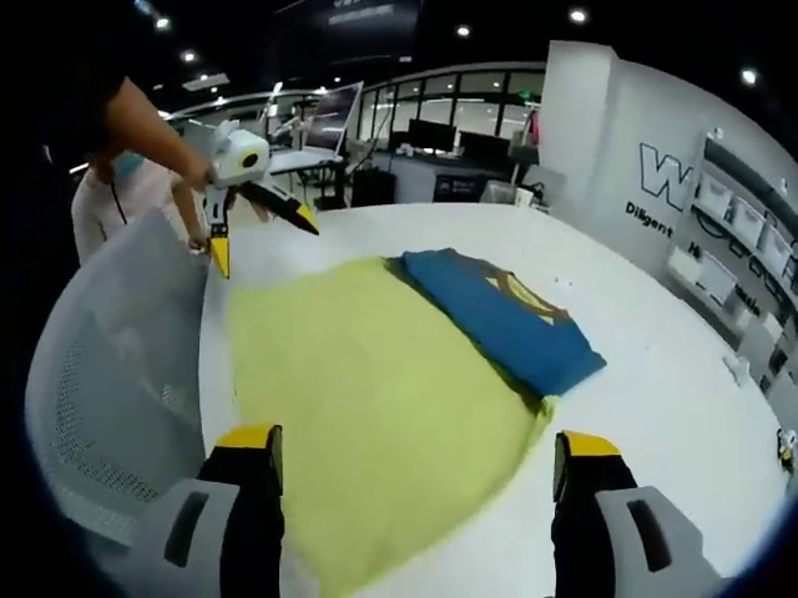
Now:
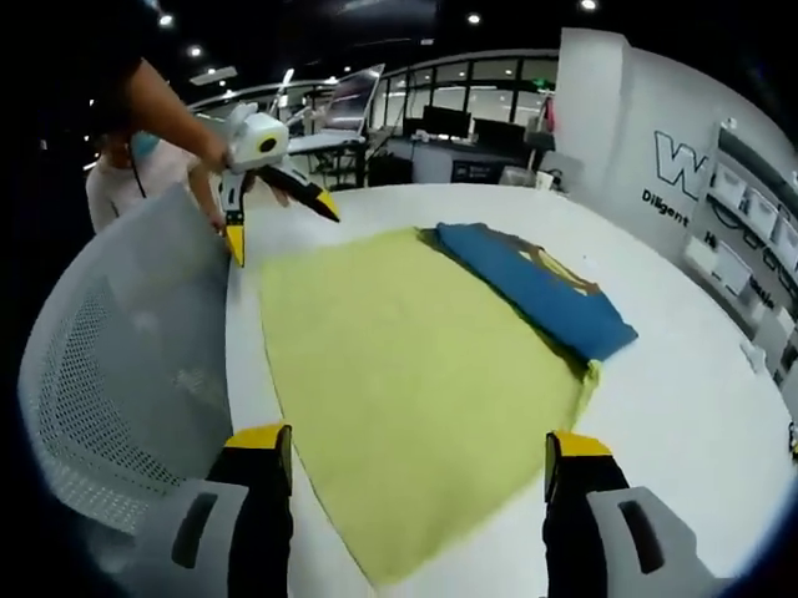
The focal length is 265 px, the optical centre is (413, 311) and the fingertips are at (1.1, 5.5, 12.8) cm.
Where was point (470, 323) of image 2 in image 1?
[425, 357]
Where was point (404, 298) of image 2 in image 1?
[363, 332]
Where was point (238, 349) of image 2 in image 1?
[211, 375]
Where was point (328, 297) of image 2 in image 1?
[293, 329]
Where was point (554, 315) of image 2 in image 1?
[512, 348]
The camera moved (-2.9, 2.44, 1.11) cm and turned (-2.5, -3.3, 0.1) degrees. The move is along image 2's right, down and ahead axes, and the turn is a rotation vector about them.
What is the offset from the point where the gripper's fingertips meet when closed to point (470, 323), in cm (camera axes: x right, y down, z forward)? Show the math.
Match in image 1: (425, 357)
Lens distortion: small
Corrected for the turn = (425, 357) rotated by (2.5, 3.3, -0.1) degrees = (440, 345)
Shift in x = 440 - 470 = -30 px
Pixels from centre = 440 - 413 = 27 px
Depth = (focal length * move right - pixels from centre * move ahead) / shift = (265 * (-2.9) - 27 * 1.11) / (-30) = (-768.5 - 29.97) / (-30) = -798.47 / (-30) = 26.6 cm
Right of the camera = (x - centre x) * depth / focal length = (470 - 413) * 26.6 / 265 = 5.7 cm
Down from the camera = (y - centre y) * depth / focal length = (323 - 311) * 26.6 / 265 = 1.2 cm
From the fingertips = (right, down, depth) - fingertips = (5.7, 1.2, 26.6) - (1.1, 5.5, 12.8) = (4.6, -4.3, 13.8) cm
Between the fingers? no
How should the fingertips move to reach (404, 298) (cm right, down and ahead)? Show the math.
Match in image 1: (363, 332)
Lens distortion: small
Corrected for the turn = (363, 332) rotated by (2.5, 3.3, -0.1) degrees = (379, 320)
Shift in x = 379 - 404 = -25 px
Pixels from centre = 379 - 413 = -34 px
Depth = (focal length * move right - pixels from centre * move ahead) / shift = (265 * (-2.9) - (-34) * 1.11) / (-25) = (-768.5 - (-37.74)) / (-25) = -730.76 / (-25) = 29.2 cm
Right of the camera = (x - centre x) * depth / focal length = (404 - 413) * 29.2 / 265 = -1.0 cm
Down from the camera = (y - centre y) * depth / focal length = (298 - 311) * 29.2 / 265 = -1.4 cm
From the fingertips = (right, down, depth) - fingertips = (-1.0, -1.4, 29.2) - (1.1, 5.5, 12.8) = (-2.1, -6.9, 16.4) cm
Between the fingers? no
